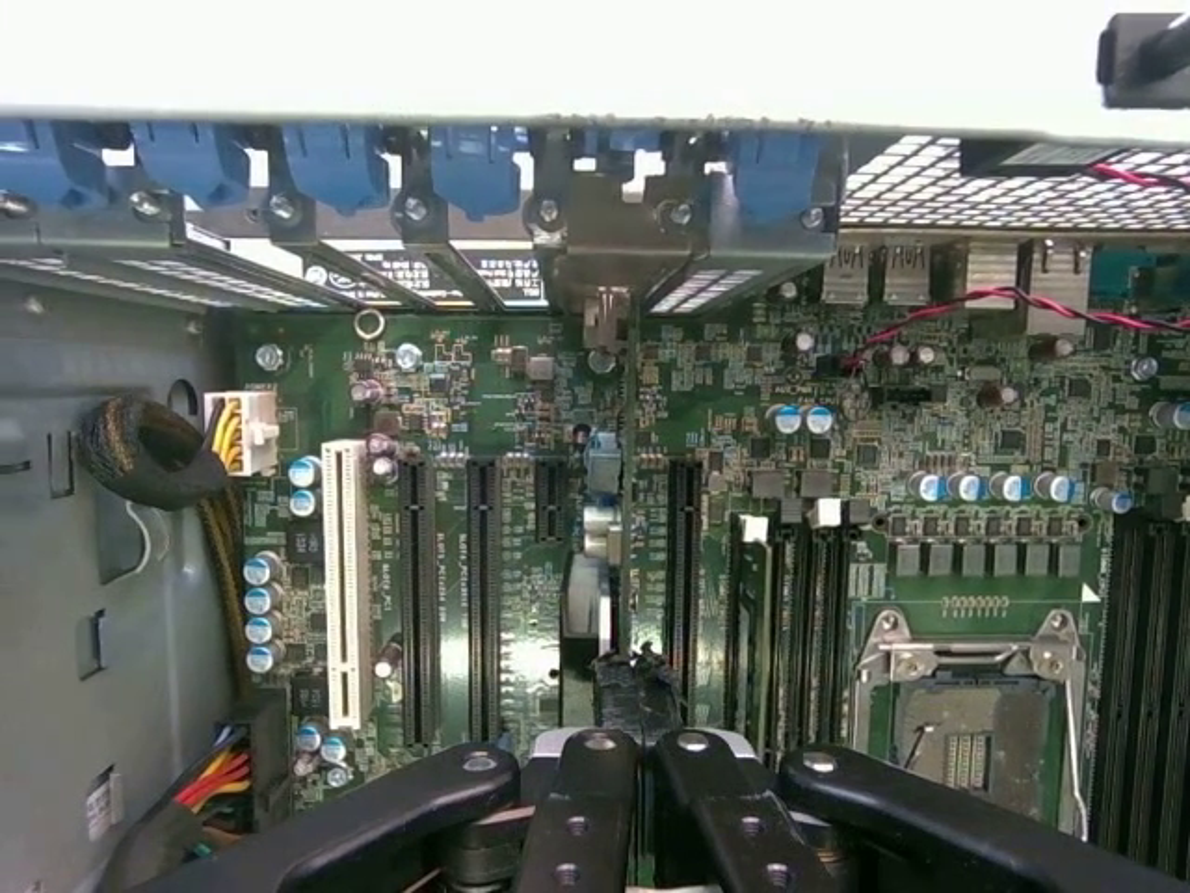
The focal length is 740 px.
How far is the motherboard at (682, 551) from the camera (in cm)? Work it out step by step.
Real size ≈ 27.4 cm
Edges: (244, 536), (1112, 567)
Size in the image = √((1112 - 244)² + (567 - 536)²) = 869 px
Depth = focal length · real size / size in the image = 740 · 27.4 / 869 = 23.3 cm
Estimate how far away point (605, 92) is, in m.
0.072
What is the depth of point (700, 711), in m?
0.232
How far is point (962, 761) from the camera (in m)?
0.237
